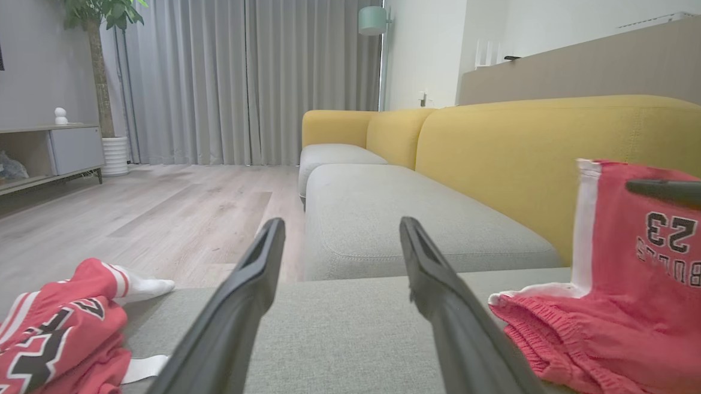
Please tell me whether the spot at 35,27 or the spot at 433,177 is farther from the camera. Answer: spot at 35,27
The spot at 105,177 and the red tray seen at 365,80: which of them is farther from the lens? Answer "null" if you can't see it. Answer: null
